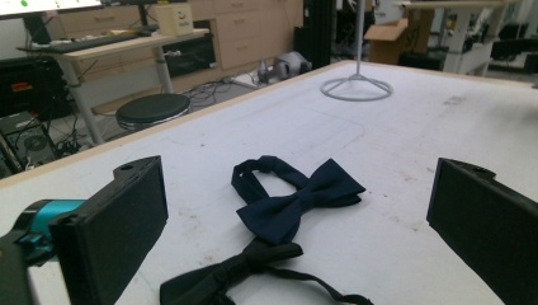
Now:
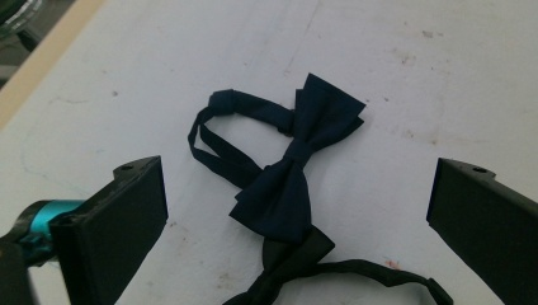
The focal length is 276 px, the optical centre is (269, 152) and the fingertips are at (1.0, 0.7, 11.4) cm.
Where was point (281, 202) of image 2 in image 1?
[275, 217]
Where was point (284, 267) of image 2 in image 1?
[258, 254]
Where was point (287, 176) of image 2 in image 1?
[287, 205]
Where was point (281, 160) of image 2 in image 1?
[287, 196]
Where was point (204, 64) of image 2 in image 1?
[266, 146]
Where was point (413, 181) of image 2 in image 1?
[388, 248]
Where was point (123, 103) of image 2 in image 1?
[204, 151]
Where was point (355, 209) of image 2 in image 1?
[332, 250]
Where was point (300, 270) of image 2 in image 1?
[269, 258]
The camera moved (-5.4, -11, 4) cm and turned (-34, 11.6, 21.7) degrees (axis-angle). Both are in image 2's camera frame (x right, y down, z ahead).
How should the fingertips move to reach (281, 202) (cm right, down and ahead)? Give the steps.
Match in image 1: (275, 217)
Lens distortion: small
With the camera's turn undone = (275, 217) rotated by (34, -11.6, -21.7) degrees = (210, 55)
Shift in y = 55 - 202 = -147 px
Pixels from centre = 55 - 152 = -97 px
Depth = (focal length * move down - pixels from centre * move ahead) / shift = (276 * (-11) - (-97) * 4) / (-147) = (-3036 - (-388)) / (-147) = -2648 / (-147) = 18.0 cm
Right of the camera = (x - centre x) * depth / focal length = (281 - 269) * 18.0 / 276 = 0.8 cm
Down from the camera = (y - centre y) * depth / focal length = (202 - 152) * 18.0 / 276 = 3.3 cm
Offset = (right, down, depth) - fingertips = (0.8, 3.3, 18.0) - (1.0, 0.7, 11.4) = (-0.2, 2.6, 6.6) cm
Is that point where the fingertips would close? no
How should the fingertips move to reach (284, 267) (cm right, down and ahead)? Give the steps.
Match in image 1: (258, 254)
Lens distortion: small
With the camera's turn undone = (258, 254) rotated by (34, -11.6, -21.7) degrees = (209, 96)
Shift in y = 96 - 267 = -171 px
Pixels from centre = 96 - 152 = -56 px
Depth = (focal length * move down - pixels from centre * move ahead) / shift = (276 * (-11) - (-56) * 4) / (-171) = (-3036 - (-224)) / (-171) = -2812 / (-171) = 16.4 cm
Right of the camera = (x - centre x) * depth / focal length = (284 - 269) * 16.4 / 276 = 0.9 cm
Down from the camera = (y - centre y) * depth / focal length = (267 - 152) * 16.4 / 276 = 6.8 cm
Offset = (right, down, depth) - fingertips = (0.9, 6.8, 16.4) - (1.0, 0.7, 11.4) = (-0.1, 6.1, 5.0) cm
Is that point where the fingertips would close? no
